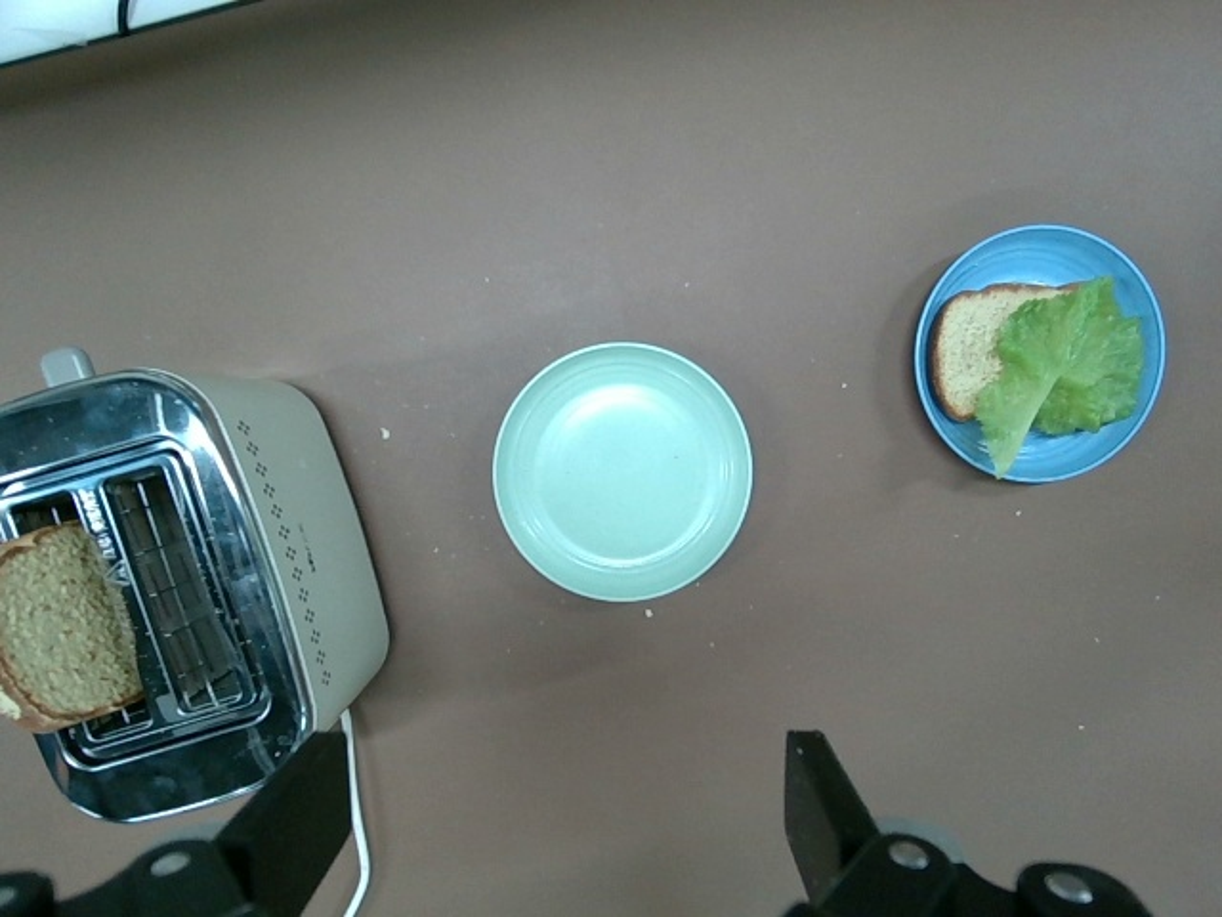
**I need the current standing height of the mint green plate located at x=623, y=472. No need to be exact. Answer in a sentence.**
Its top is 21 mm up.

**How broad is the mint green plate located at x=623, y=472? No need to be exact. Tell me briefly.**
Something like 197 mm.

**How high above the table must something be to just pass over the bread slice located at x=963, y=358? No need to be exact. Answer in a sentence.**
It reaches 25 mm.

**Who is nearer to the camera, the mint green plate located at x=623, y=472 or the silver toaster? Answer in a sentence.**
The closer one is the silver toaster.

